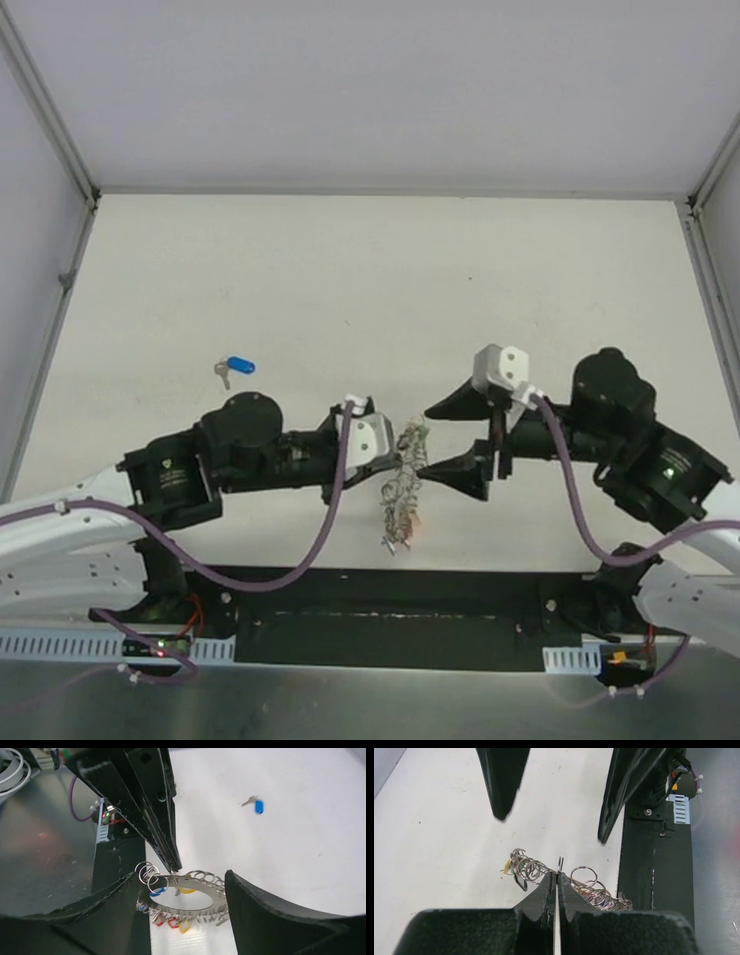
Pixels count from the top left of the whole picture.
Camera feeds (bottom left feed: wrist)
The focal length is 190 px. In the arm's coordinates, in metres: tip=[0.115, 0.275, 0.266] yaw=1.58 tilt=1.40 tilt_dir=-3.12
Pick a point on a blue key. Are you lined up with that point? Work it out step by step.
Blue key: pixel (257, 805)
Where the gripper would land if it went straight down: (190, 925)
Error right in the image: about 0.190 m
Error up in the image: about 0.308 m
Image right, in the arm's axes = (cos(yaw), sin(yaw)) = (cos(1.58), sin(1.58)) = (-0.009, 1.000)
Image up, in the arm's axes = (-sin(yaw), cos(yaw)) = (-1.000, -0.009)
Move = error right * image right + error up * image up = 0.190 * (-0.009, 1.000) + 0.308 * (-1.000, -0.009) = (-0.310, 0.187) m
Goal = tip + move = (0.115, 0.275) + (-0.310, 0.187) = (-0.195, 0.462) m
Distance to move = sqrt((-0.310)^2 + 0.187^2) = 0.362 m
Lined up (within 0.02 m)? 0.362 >= 0.02, so no
